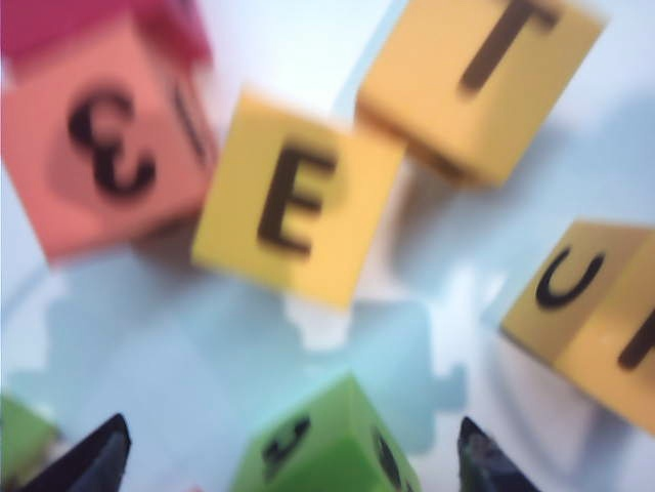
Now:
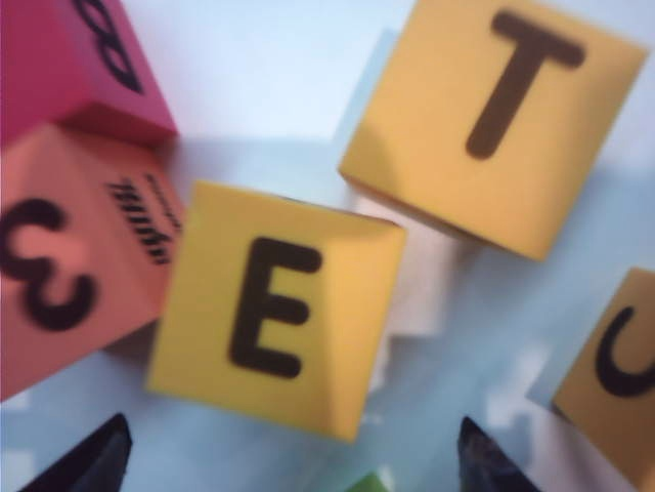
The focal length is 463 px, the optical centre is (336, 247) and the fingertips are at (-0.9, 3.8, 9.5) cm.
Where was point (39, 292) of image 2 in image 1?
[107, 165]
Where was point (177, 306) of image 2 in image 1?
[221, 189]
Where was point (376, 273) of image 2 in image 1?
[378, 176]
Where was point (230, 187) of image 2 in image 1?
[270, 96]
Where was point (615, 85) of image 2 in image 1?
[575, 50]
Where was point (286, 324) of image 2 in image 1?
[305, 210]
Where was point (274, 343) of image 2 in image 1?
[294, 224]
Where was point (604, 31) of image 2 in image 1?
[572, 7]
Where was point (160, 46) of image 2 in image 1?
out of view
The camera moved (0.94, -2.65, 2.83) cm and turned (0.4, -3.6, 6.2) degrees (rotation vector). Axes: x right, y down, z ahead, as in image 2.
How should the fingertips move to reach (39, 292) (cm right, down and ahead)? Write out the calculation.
Same point in image 1: (107, 165)
Lens distortion: small
Corrected for the turn = (107, 165) rotated by (-0.4, 3.6, -6.2) degrees = (135, 194)
Disparity in y = 194 - 292 = -98 px
Pixels from centre = 194 - 247 = -53 px
Depth = (focal length × move down - pixels from centre × move ahead) / disparity = (463 × (-2.65) - (-53) × 2.83) / (-98) = (-1226.95 - (-149.99)) / (-98) = -1076.96 / (-98) = 11.0 cm
Right of the camera = (x - centre x) × depth / focal length = (39 - 336) × 11.0 / 463 = -7.1 cm
Down from the camera = (y - centre y) × depth / focal length = (292 - 247) × 11.0 / 463 = 1.1 cm
Offset = (right, down, depth) - fingertips = (-7.1, 1.1, 11.0) - (-0.9, 3.8, 9.5) = (-6.2, -2.7, 1.5) cm
Would closing now pinch that exact spot? no
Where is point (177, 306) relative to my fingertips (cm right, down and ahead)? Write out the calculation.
Same point in image 1: (221, 189)
Lens distortion: small
Corrected for the turn = (221, 189) rotated by (-0.4, 3.6, -6.2) degrees = (246, 204)
Disparity in y = 204 - 306 = -102 px
Pixels from centre = 204 - 247 = -43 px
Depth = (focal length × move down - pixels from centre × move ahead) / disparity = (463 × (-2.65) - (-43) × 2.83) / (-102) = (-1226.95 - (-121.69)) / (-102) = -1105.26 / (-102) = 10.8 cm
Right of the camera = (x - centre x) × depth / focal length = (177 - 336) × 10.8 / 463 = -3.7 cm
Down from the camera = (y - centre y) × depth / focal length = (306 - 247) × 10.8 / 463 = 1.4 cm
Offset = (right, down, depth) - fingertips = (-3.7, 1.4, 10.8) - (-0.9, 3.8, 9.5) = (-2.8, -2.4, 1.3) cm
Would closing now pinch that exact spot? no
